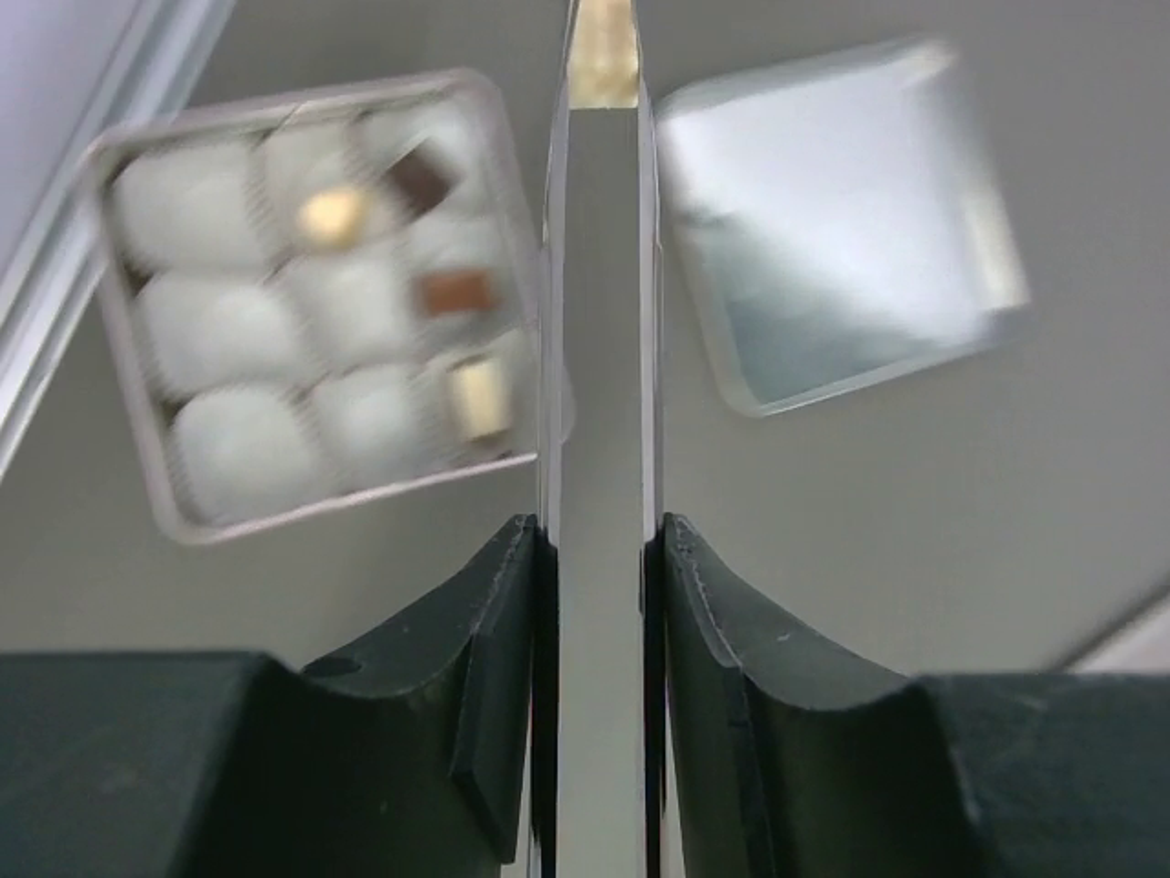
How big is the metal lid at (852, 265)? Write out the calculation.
Actual size ≈ 19.2 cm
Opposite edges: (794, 63), (885, 379)
Size in pixels = √((885 - 794)² + (379 - 63)²) = 329 px
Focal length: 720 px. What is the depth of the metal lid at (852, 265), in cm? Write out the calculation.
Depth = focal length × actual size / size in pixels = 720 × 19.2 / 329 = 42.0 cm
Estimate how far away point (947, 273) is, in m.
0.426
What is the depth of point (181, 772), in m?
0.031
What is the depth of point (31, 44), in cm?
34.2
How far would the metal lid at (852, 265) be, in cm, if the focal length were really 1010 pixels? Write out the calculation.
Depth = focal length × actual size / size in pixels = 1010 × 19.2 / 329 = 58.9 cm
